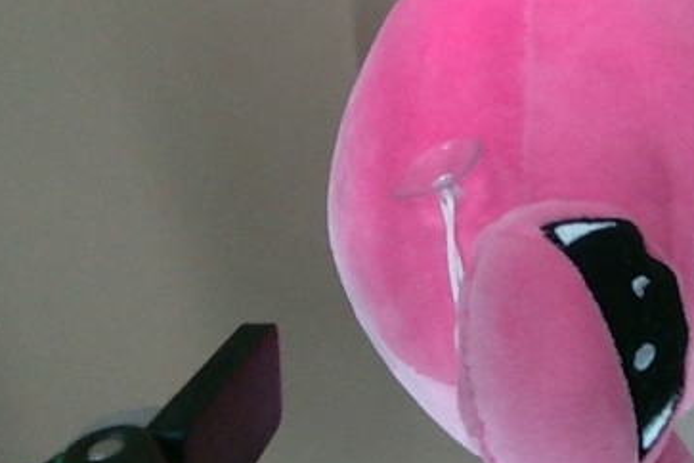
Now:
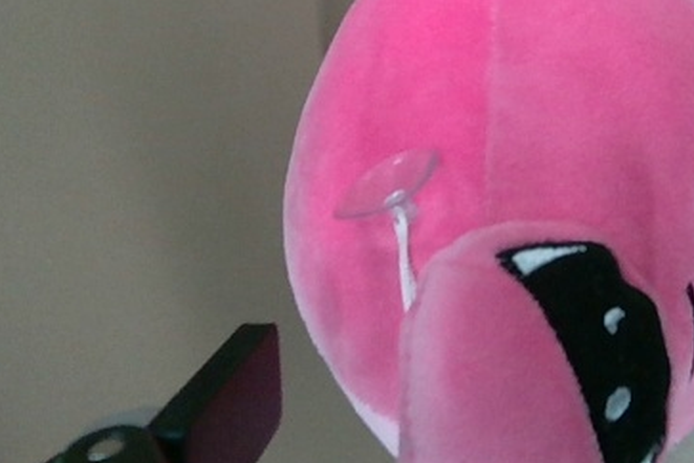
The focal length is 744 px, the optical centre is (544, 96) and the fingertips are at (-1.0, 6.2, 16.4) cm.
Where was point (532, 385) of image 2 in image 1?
[574, 337]
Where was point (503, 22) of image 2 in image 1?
[536, 24]
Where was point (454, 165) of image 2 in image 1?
[495, 152]
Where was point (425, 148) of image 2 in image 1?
[469, 137]
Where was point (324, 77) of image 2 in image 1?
[368, 73]
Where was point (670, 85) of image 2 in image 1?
[685, 82]
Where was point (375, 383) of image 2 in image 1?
[420, 347]
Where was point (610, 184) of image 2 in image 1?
[634, 170]
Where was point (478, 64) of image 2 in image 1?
[515, 62]
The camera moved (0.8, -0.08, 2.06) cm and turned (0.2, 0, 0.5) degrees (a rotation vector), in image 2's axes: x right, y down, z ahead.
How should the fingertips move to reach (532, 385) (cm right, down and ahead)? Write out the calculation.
Same point in image 1: (574, 337)
Lens distortion: small
With the camera's turn undone = (574, 337) rotated by (-0.2, 0, -0.5) degrees = (576, 340)
Disparity in y = 340 − 385 = -45 px
Pixels from centre = 340 − 96 = 244 px
Depth = (focal length × move down − pixels from centre × move ahead) ÷ disparity = (744 × (-0.08) − 244 × 2.06) ÷ (-45) = (-59.52 − 502.64) ÷ (-45) = -562.16 ÷ (-45) = 12.5 cm
Right of the camera = (x − centre x) × depth ÷ focal length = (532 − 544) × 12.5 ÷ 744 = -0.2 cm
Down from the camera = (y − centre y) × depth ÷ focal length = (385 − 96) × 12.5 ÷ 744 = 4.9 cm
Offset = (right, down, depth) − fingertips = (-0.2, 4.9, 12.5) − (-1.0, 6.2, 16.4) = (0.8, -1.3, -3.9) cm
Between the fingers? maybe
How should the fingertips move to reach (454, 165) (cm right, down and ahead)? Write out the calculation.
Same point in image 1: (495, 152)
Lens distortion: small
With the camera's turn undone = (495, 152) rotated by (-0.2, 0, -0.5) degrees = (495, 155)
Disparity in x = 495 − 454 = 41 px
Pixels from centre = 495 − 544 = -49 px
Depth = (focal length × move right − pixels from centre × move ahead) ÷ disparity = (744 × 0.8 − (-49) × 2.06) ÷ 41 = (595.2 − (-100.94)) ÷ 41 = 696.14 ÷ 41 = 17.0 cm
Right of the camera = (x − centre x) × depth ÷ focal length = (454 − 544) × 17.0 ÷ 744 = -2.1 cm
Down from the camera = (y − centre y) × depth ÷ focal length = (165 − 96) × 17.0 ÷ 744 = 1.6 cm
Offset = (right, down, depth) − fingertips = (-2.1, 1.6, 17.0) − (-1.0, 6.2, 16.4) = (-1.1, -4.6, 0.6) cm
Between the fingers? no
